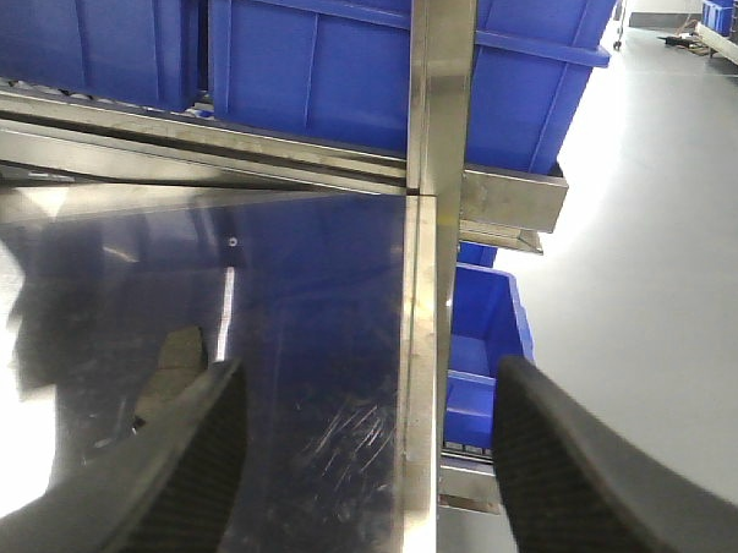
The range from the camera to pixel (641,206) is 224.4 centimeters.
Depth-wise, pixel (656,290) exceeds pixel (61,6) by 108.2 centimeters.
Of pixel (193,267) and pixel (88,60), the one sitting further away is pixel (88,60).
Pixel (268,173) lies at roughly 71.7 centimeters from the camera.
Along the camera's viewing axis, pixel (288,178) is 71.5 centimeters out.
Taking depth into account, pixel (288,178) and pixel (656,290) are 146.1 centimeters apart.
